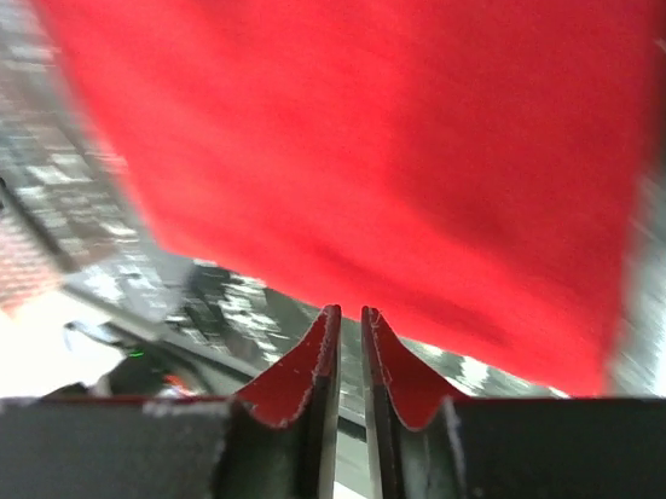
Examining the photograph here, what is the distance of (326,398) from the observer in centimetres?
9.8

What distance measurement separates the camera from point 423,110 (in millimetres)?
129

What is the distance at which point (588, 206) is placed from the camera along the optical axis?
11.9cm

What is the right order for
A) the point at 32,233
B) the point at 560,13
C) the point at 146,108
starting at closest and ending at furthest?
the point at 560,13 < the point at 146,108 < the point at 32,233

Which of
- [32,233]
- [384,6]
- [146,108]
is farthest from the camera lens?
[32,233]

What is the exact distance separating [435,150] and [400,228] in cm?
3.6

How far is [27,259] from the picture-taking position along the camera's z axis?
1.765 ft

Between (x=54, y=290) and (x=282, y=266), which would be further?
(x=54, y=290)

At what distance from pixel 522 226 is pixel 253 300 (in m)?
0.210

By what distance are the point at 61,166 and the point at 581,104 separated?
14.18 inches

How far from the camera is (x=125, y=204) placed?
1.089 feet

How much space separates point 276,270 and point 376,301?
5.9 cm

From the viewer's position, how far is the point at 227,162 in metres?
0.200

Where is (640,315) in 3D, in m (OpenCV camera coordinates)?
(0.098, 0.021, 0.145)

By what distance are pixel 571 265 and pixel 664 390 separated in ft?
0.231

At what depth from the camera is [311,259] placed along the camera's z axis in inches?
8.15

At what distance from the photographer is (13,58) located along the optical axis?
0.938ft

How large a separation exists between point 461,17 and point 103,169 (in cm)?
27.3

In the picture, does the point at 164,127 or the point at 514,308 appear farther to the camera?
the point at 164,127

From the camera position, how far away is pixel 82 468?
32 mm

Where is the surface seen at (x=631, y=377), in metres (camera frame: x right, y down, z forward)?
(0.108, 0.046, 0.164)

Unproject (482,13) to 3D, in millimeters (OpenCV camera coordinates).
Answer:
(33, -53, 104)
